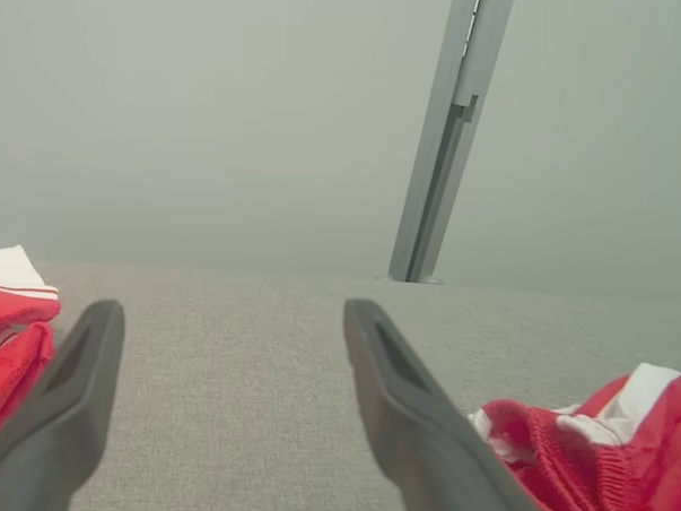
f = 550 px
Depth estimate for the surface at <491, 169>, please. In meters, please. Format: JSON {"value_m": 0.779}
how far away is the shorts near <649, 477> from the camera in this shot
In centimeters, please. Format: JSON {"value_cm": 24.8}
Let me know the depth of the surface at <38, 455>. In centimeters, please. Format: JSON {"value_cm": 6.4}
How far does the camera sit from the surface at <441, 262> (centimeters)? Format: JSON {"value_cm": 82.1}
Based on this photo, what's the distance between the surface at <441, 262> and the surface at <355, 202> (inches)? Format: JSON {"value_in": 6.3}
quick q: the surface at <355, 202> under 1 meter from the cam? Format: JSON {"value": true}
